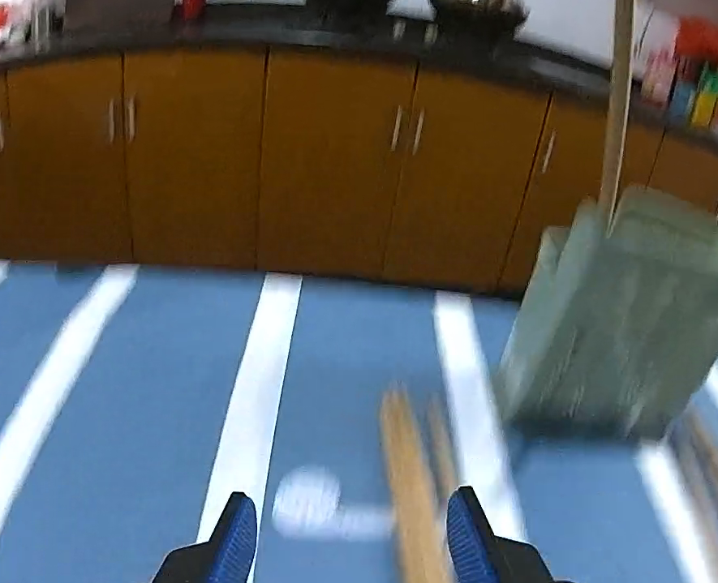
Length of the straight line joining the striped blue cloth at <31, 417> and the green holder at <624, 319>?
~0.339 metres
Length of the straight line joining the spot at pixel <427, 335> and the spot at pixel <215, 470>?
~0.188 metres
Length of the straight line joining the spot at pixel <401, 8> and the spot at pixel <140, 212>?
~1.146 metres
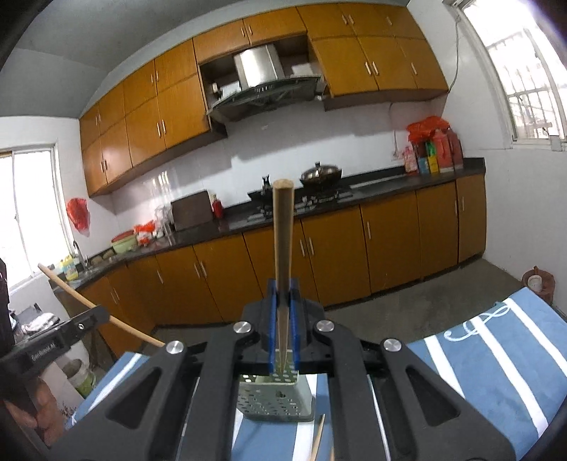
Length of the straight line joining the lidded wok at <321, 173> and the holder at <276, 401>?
~1.408 metres
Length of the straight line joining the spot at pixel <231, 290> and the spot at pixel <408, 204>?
~1.378 metres
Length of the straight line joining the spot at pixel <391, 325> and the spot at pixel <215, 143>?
~2.024 metres
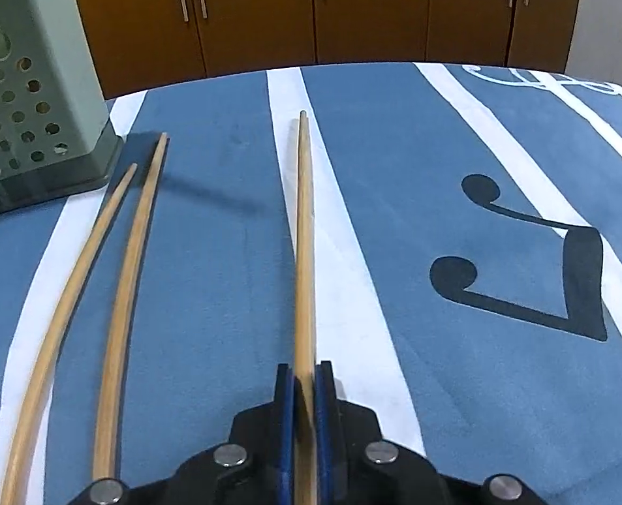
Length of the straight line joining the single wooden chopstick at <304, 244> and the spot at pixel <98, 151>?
~0.145 metres
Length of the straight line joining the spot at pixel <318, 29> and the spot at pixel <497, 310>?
~1.335 metres
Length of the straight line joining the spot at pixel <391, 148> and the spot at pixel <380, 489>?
~0.198 metres
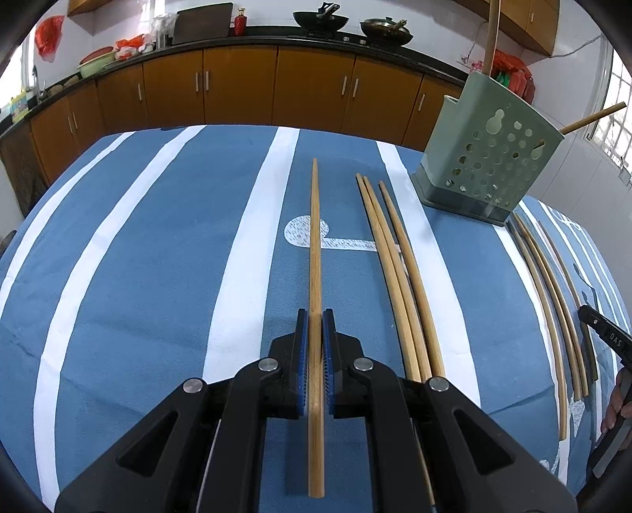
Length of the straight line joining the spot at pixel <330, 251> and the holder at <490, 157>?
~0.179 metres
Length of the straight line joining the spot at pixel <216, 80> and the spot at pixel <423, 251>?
~1.320 metres
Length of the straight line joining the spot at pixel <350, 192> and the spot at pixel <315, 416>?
~0.184 metres
